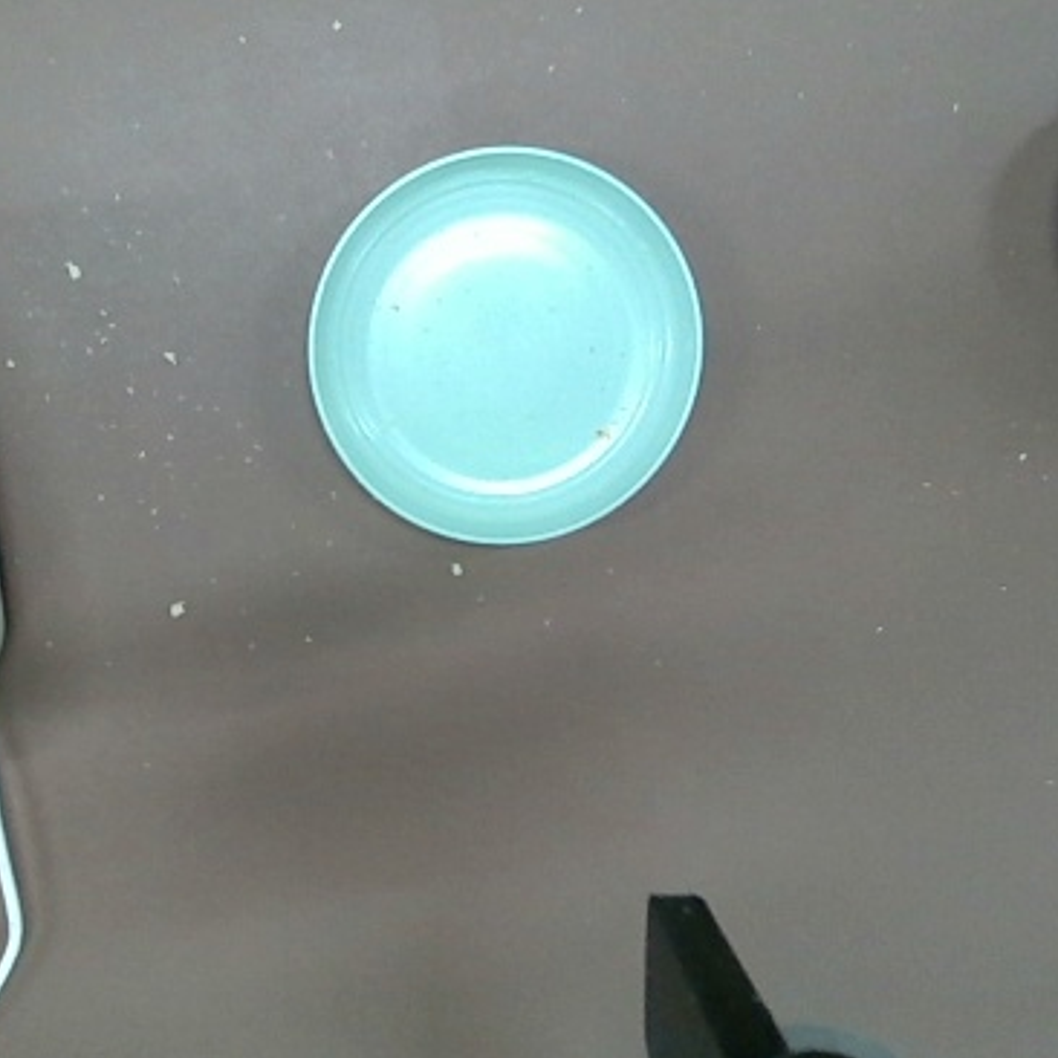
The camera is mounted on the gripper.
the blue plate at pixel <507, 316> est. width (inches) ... 7.8
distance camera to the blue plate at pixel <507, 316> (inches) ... 22.9
